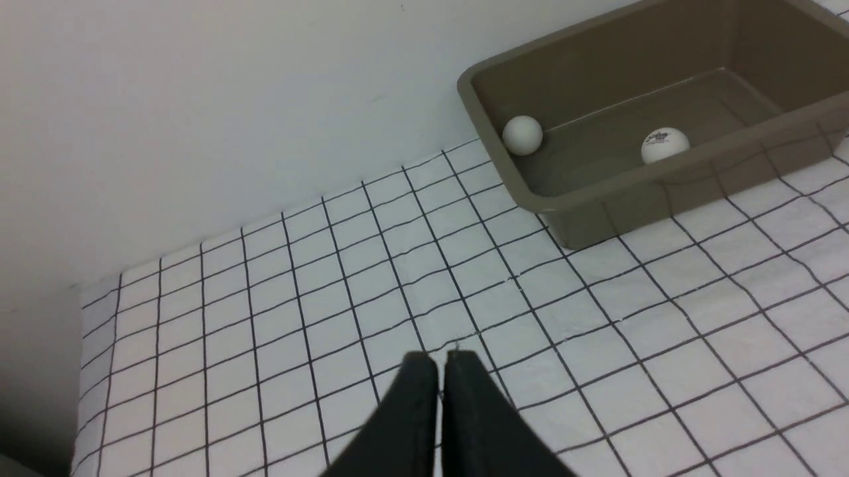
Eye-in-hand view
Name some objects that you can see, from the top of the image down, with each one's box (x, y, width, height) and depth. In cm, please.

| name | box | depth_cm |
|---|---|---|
| brown storage bin | [458, 0, 391, 249] | 57.9 |
| white ball | [503, 116, 40, 40] | 58.6 |
| white ball | [641, 127, 49, 37] | 52.9 |

